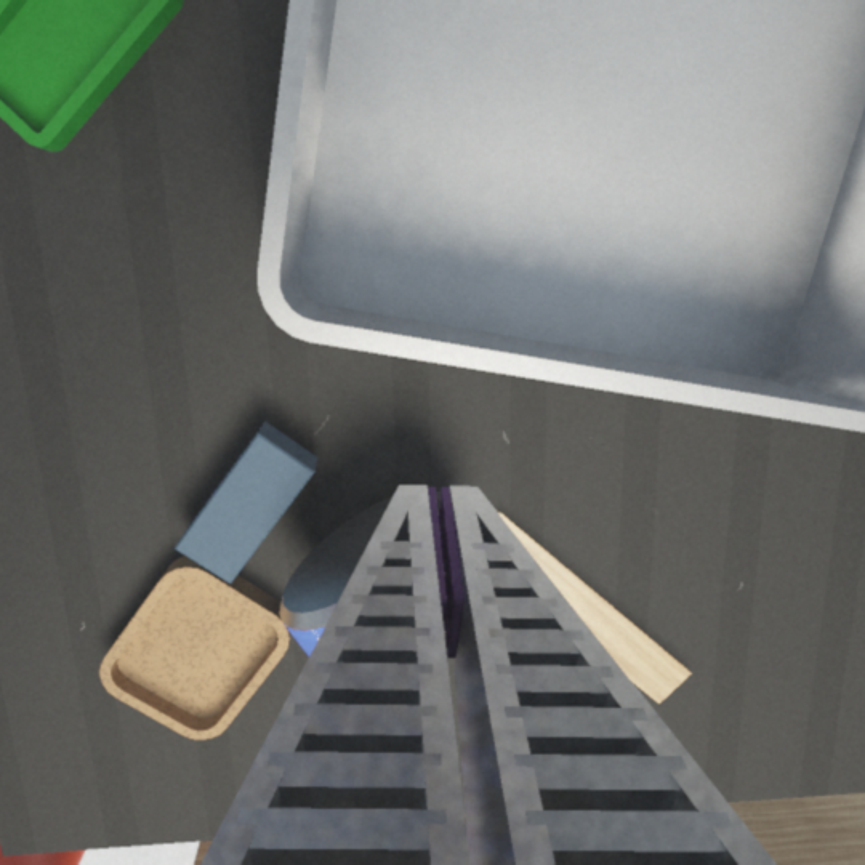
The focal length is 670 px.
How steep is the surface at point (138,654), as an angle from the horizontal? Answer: 0°.
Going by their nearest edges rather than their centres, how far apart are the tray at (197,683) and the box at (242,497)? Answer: 0.006 m.
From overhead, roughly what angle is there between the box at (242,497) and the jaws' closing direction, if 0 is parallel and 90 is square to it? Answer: 55°.
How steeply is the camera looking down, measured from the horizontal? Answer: 74°.
